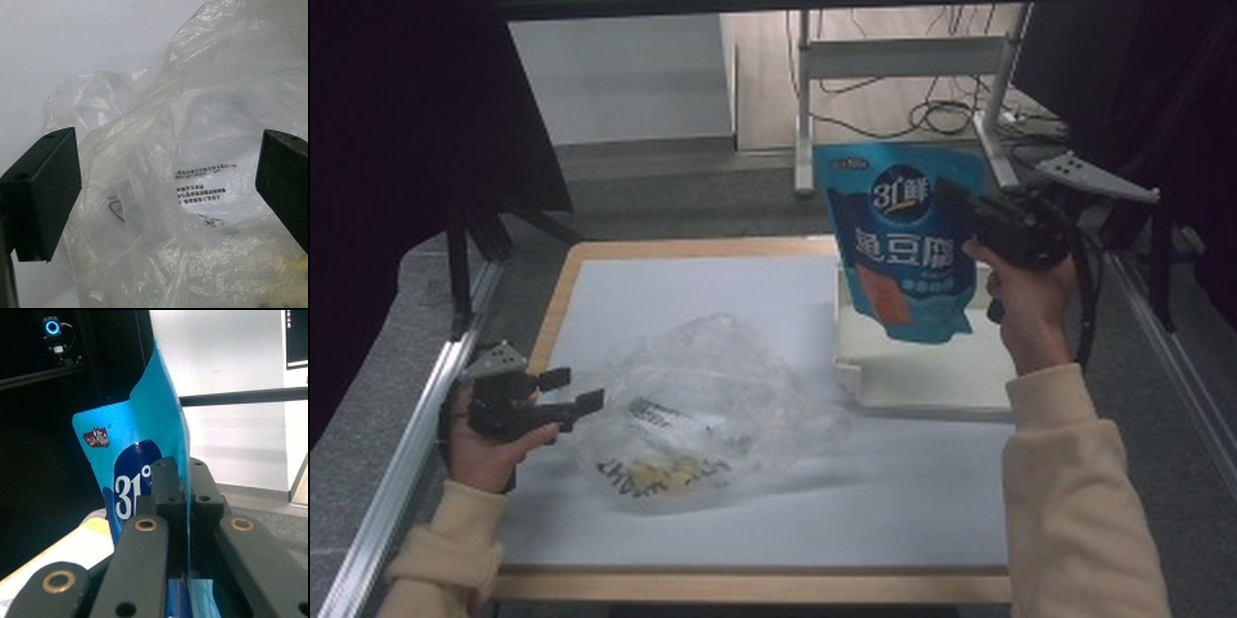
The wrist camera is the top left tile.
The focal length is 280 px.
Query: What depth would a depth sensor at the camera report for the bag seen at column 212, row 193?
A: 97.5 centimeters
B: 21.5 centimeters
C: 45.8 centimeters
Result: B
Query: I need to know: is the spot at pixel column 275, row 257 over 42 centimeters from the camera?
A: No
B: Yes
Result: A
Query: The bag seen at column 212, row 193 from the spot at pixel column 127, row 276, distance?
A: 13.0 centimeters
B: 18.9 centimeters
C: 9.0 centimeters
Result: C
Query: From where the camera stands, is the spot at pixel column 127, row 276 or the spot at pixel column 271, row 138 closer?
A: the spot at pixel column 127, row 276
B: the spot at pixel column 271, row 138
Result: B
Query: Relative to the camera, is the spot at pixel column 48, row 155 nearer than the spot at pixel column 90, row 98?
A: Yes
B: No
Result: A
Query: how far the spot at pixel column 284, row 159 from the spot at pixel column 275, row 257
A: 26.8 centimeters
B: 6.4 centimeters
C: 13.1 centimeters
Result: C
